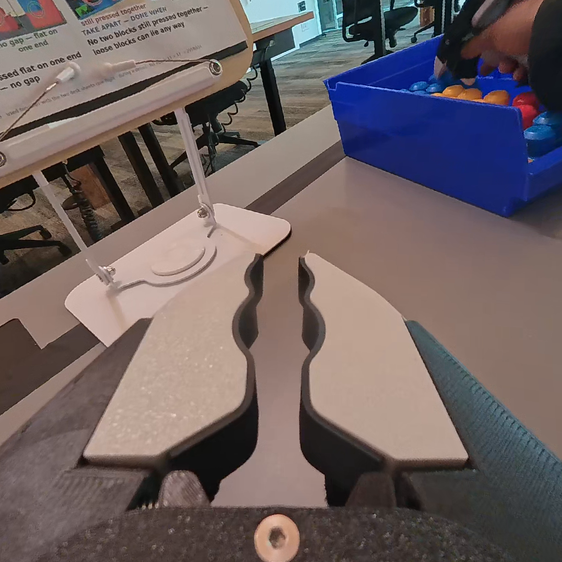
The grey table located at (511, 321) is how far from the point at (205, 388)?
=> around 0.252 m
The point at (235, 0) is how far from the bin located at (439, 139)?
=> around 0.238 m
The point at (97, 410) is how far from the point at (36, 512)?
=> around 0.018 m
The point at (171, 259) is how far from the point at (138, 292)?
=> around 0.049 m
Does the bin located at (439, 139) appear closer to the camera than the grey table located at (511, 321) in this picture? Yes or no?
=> no
